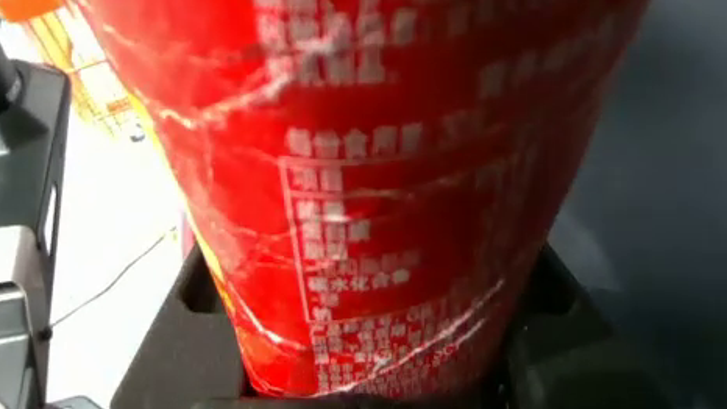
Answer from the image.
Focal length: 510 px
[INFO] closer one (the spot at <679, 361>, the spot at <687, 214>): the spot at <679, 361>
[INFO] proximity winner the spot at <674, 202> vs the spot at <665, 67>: the spot at <674, 202>
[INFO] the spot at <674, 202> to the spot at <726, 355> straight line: 62 mm
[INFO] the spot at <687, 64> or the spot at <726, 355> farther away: the spot at <687, 64>
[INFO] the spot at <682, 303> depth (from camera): 195 mm
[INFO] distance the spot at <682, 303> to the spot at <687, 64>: 133 mm
